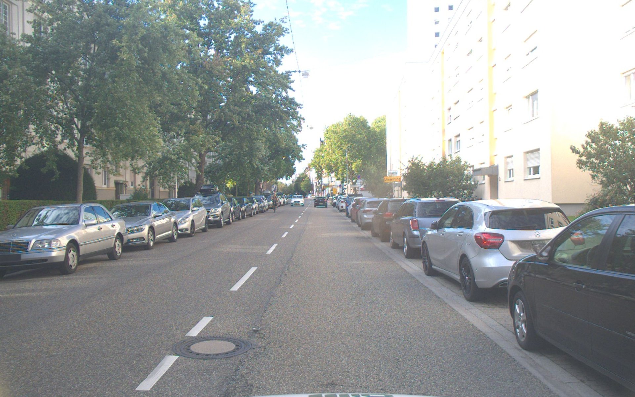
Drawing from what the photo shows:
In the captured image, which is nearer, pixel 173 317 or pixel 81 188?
pixel 173 317

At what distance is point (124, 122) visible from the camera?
21996mm

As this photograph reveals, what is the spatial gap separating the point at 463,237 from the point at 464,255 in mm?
340

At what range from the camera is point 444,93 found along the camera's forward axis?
53.0 metres

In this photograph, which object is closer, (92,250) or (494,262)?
(494,262)

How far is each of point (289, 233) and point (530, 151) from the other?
1350 centimetres

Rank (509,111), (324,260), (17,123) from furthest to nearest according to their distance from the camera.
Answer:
(509,111), (17,123), (324,260)

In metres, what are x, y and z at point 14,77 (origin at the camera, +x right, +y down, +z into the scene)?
(-11.68, -4.26, 20.21)

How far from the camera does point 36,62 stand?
21.6m

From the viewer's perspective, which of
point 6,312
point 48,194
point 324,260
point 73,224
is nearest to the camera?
point 6,312

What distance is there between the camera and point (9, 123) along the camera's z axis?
2105 cm

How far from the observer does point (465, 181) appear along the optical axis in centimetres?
3653

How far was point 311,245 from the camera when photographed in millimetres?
17225

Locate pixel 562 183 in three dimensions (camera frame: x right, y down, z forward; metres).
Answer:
(10.77, -0.52, 24.04)

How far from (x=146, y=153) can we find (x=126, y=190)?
30.9 metres

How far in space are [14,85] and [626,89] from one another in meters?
25.0

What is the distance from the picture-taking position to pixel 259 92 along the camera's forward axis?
171ft

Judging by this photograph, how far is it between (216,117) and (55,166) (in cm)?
1738

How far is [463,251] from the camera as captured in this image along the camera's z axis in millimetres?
8233

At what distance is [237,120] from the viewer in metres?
44.7

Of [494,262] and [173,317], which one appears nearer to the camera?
[173,317]

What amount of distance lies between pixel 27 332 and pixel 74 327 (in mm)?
464

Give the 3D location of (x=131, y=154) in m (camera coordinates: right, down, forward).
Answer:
(-8.07, -1.65, 22.55)
